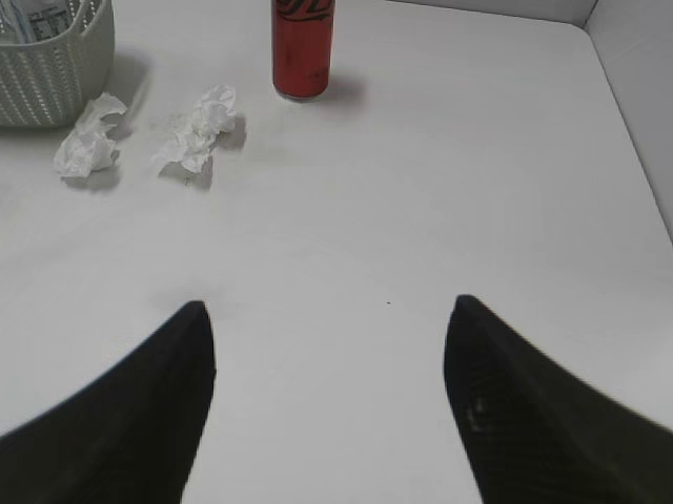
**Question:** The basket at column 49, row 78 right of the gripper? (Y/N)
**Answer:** N

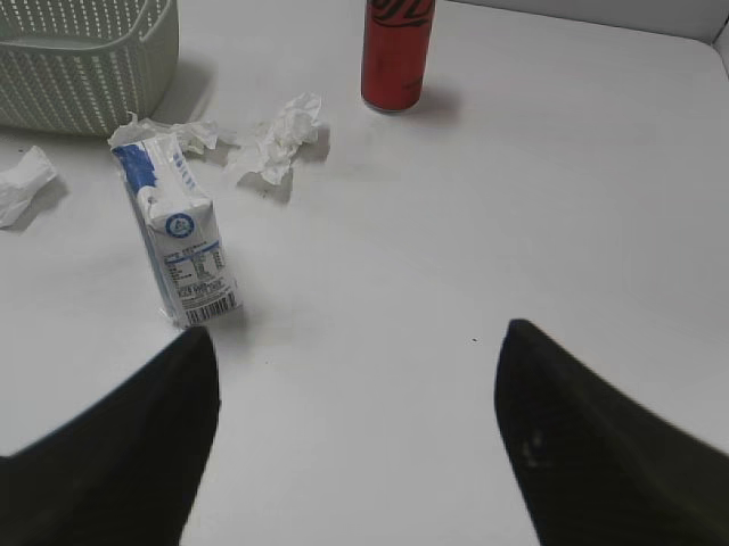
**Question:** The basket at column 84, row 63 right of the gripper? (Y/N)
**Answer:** N

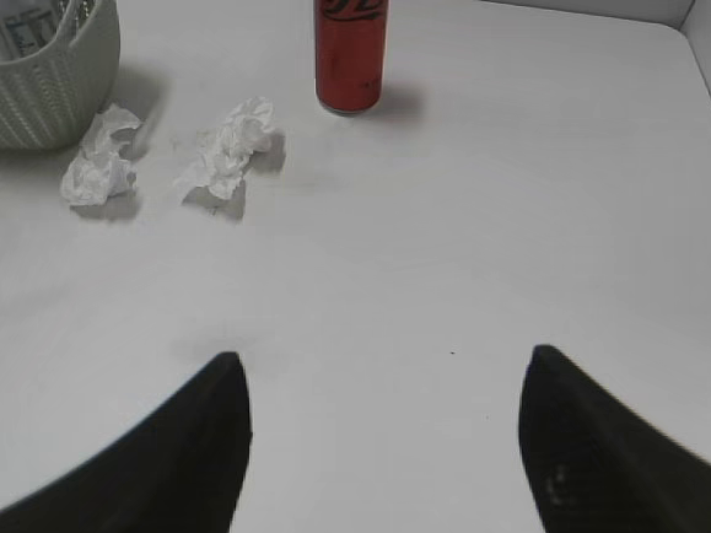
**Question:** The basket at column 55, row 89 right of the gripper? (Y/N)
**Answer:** N

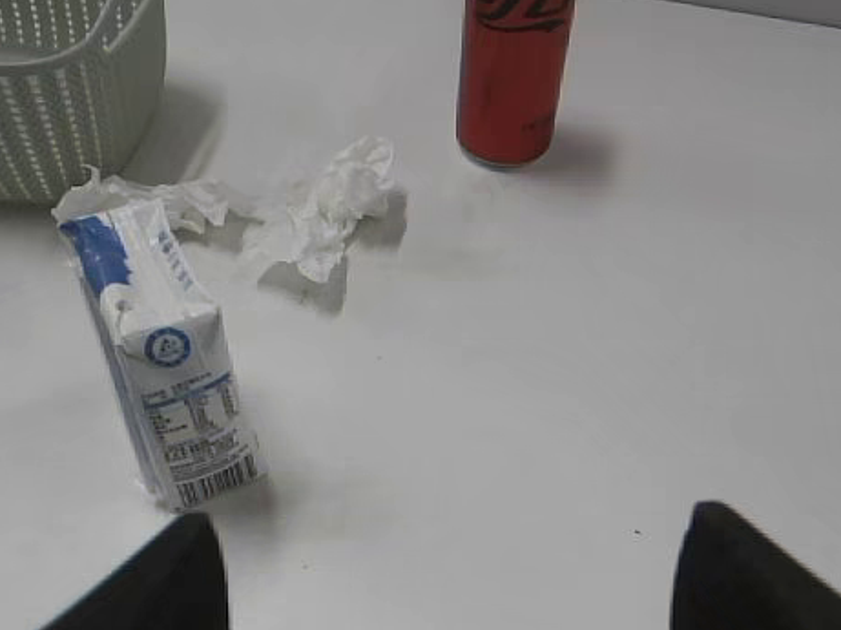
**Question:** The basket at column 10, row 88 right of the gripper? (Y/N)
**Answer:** N

